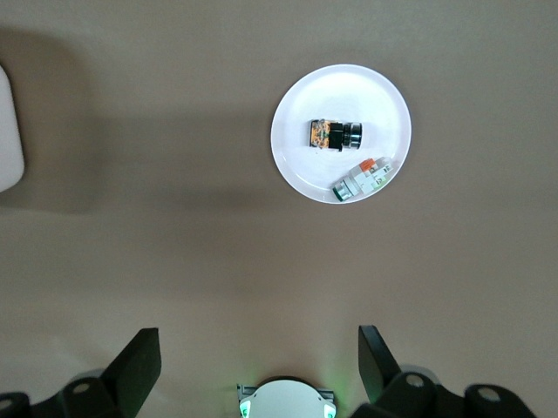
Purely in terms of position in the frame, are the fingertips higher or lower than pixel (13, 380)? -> Higher.
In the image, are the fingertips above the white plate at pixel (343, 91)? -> No.
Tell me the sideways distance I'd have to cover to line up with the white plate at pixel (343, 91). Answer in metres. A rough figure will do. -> Right by 0.09 m.
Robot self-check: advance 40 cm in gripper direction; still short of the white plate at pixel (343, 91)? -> No.
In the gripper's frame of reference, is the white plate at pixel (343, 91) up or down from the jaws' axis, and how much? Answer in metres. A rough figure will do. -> Up by 0.18 m.
